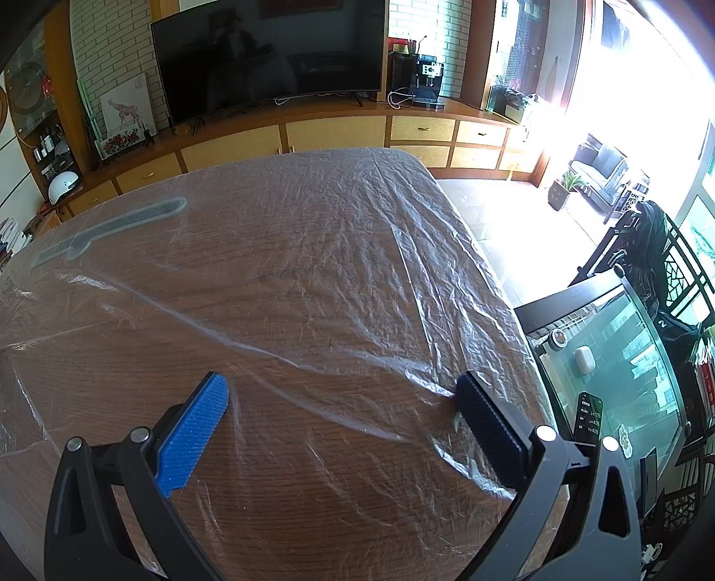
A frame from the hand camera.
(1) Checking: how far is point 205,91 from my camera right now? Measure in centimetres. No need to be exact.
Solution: About 102 centimetres.
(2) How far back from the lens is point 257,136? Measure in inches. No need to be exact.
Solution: About 46 inches.
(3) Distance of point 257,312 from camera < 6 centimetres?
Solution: Nope.
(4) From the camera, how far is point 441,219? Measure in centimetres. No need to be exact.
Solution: About 17 centimetres.
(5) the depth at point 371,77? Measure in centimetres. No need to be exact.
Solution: About 116 centimetres.
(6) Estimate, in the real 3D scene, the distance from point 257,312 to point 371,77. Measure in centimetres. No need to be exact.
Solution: About 164 centimetres.
